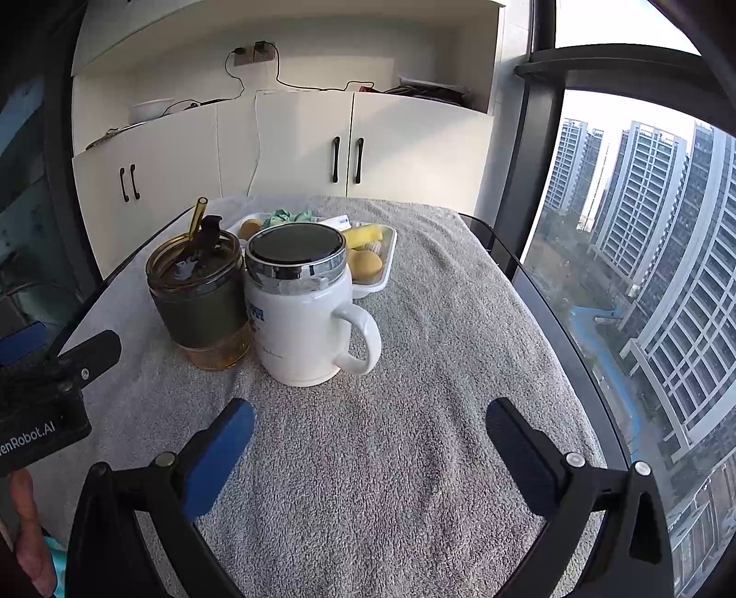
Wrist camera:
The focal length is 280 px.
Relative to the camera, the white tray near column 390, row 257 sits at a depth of 14.6 inches.
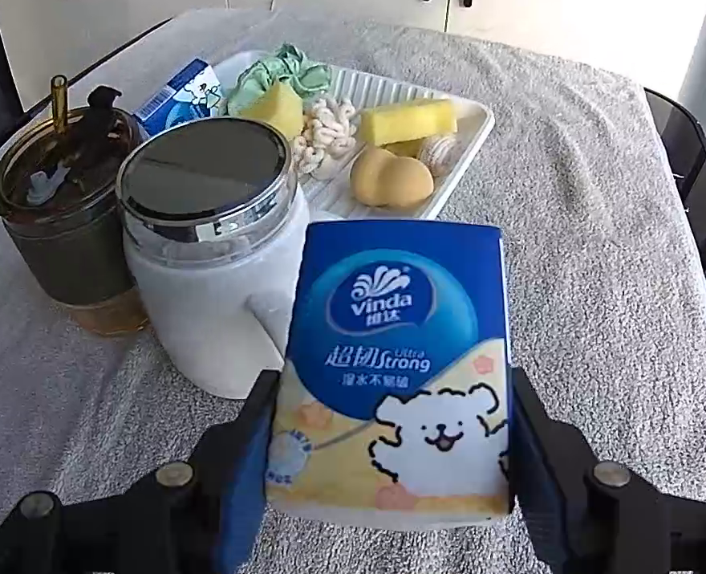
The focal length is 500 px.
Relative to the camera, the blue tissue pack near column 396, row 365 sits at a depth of 4.1 inches.
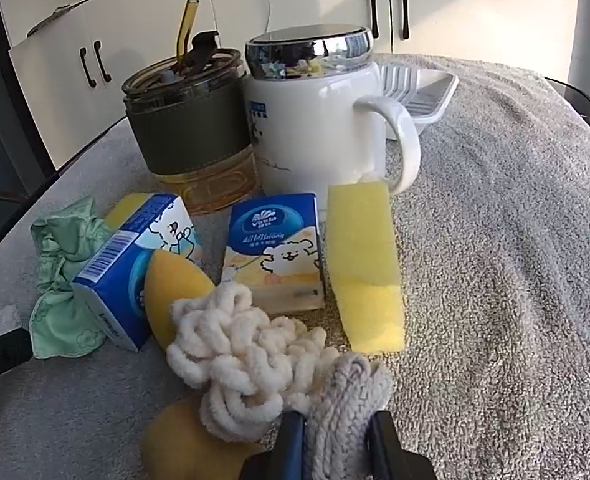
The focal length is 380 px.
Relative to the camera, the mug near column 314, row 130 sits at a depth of 8.4 inches.
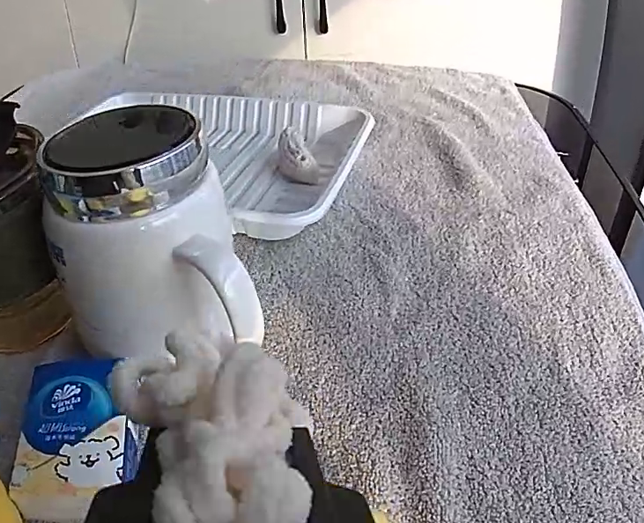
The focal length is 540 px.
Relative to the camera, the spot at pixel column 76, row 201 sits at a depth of 7.9 inches.
